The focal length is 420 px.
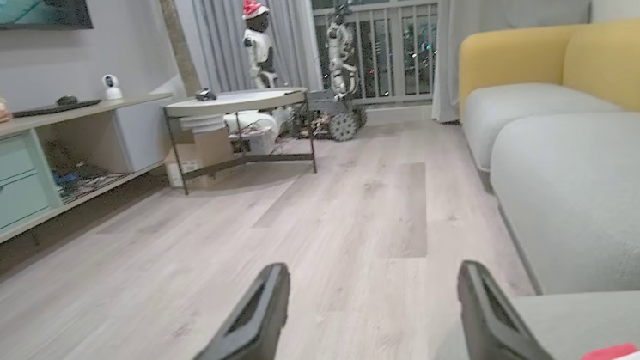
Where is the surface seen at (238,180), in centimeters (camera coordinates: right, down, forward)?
(-46.6, 1.3, 255.9)

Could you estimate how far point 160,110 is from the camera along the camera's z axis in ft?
8.083

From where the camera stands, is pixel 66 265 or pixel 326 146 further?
pixel 326 146

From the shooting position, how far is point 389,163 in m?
2.485

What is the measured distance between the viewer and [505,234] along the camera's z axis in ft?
4.618

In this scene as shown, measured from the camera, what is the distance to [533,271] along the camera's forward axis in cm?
103.1

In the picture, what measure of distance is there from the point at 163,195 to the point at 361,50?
7.202 ft

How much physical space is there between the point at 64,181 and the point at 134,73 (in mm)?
1030

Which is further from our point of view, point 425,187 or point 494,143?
point 425,187

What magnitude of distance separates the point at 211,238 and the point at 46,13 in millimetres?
1356

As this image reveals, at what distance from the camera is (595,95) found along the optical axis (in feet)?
6.527

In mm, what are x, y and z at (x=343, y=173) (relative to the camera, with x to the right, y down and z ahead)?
(132, -32, 2423)

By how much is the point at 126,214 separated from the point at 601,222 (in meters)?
2.120

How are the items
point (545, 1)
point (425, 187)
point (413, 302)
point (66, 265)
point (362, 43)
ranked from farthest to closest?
point (362, 43), point (545, 1), point (425, 187), point (66, 265), point (413, 302)

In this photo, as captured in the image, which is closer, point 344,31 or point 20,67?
point 20,67

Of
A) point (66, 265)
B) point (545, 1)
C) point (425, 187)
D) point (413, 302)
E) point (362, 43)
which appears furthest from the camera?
point (362, 43)

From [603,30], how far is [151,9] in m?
2.713

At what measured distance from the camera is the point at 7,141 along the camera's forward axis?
1678mm

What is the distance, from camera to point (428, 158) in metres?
2.486

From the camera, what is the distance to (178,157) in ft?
7.673

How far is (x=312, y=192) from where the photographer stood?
2152 millimetres

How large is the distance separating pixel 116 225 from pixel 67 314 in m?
0.766

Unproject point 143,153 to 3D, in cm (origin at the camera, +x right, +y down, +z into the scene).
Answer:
(-90.5, -12.9, 234.3)
